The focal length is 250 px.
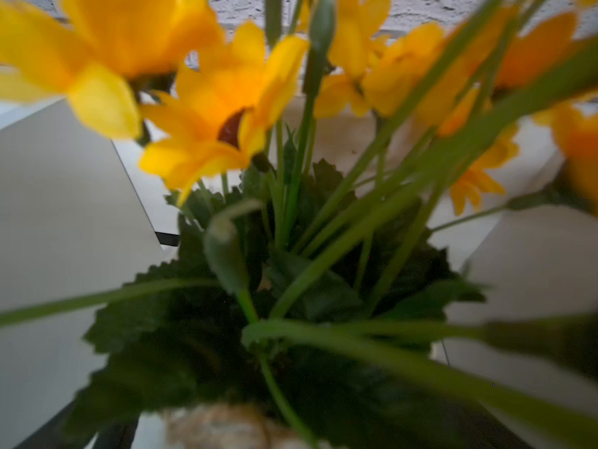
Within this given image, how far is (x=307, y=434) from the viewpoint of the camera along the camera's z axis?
61 millimetres

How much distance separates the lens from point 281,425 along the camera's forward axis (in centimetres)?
6.3

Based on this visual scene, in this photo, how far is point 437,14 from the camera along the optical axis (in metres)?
0.240

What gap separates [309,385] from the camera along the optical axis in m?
0.080

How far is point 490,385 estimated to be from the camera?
0.058 meters
